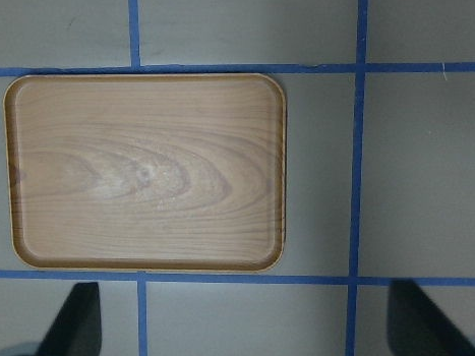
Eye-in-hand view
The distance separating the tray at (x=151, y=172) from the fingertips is 37.9 cm.
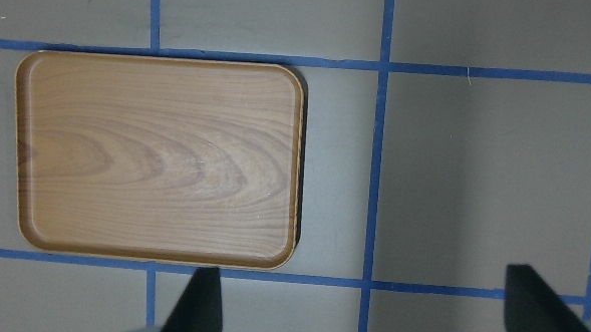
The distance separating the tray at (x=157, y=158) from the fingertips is 39.9 cm.
